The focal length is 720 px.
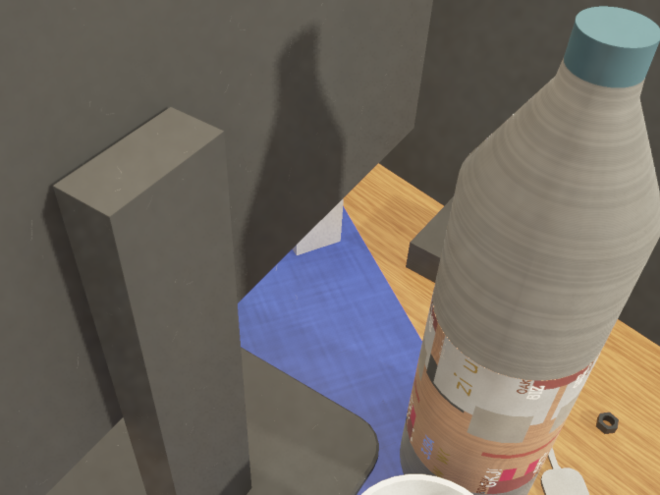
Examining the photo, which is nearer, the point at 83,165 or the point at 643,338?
the point at 83,165

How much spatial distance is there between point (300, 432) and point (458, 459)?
0.386 feet

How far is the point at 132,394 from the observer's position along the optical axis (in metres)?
0.303

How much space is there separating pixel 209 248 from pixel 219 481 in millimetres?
172

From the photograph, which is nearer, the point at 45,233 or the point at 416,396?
the point at 45,233

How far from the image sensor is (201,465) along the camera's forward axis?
1.191ft

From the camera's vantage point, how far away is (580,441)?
48.9 cm

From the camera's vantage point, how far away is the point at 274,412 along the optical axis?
484 mm

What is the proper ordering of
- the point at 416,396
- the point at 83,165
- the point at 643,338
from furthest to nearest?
the point at 643,338 → the point at 416,396 → the point at 83,165

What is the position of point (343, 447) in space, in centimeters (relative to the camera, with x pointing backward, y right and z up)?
(-46.7, 0.9, -13.0)

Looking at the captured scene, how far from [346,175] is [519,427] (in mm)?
174

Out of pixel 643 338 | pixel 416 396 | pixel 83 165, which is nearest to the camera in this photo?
pixel 83 165

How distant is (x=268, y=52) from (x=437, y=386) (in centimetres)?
19.1

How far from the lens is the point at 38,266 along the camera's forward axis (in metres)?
0.242

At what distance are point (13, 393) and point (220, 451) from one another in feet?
0.466

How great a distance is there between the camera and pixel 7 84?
0.659ft

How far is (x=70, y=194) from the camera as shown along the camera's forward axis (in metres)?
0.227

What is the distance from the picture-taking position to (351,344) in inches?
21.22

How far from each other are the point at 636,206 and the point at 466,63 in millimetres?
740

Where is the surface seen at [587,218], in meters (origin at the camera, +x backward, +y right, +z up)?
(-0.274, 0.099, 0.011)

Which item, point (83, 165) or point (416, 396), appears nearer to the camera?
point (83, 165)

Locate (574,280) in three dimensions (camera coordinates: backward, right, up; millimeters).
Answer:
(-286, 97, -13)

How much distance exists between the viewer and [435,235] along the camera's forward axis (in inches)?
23.00
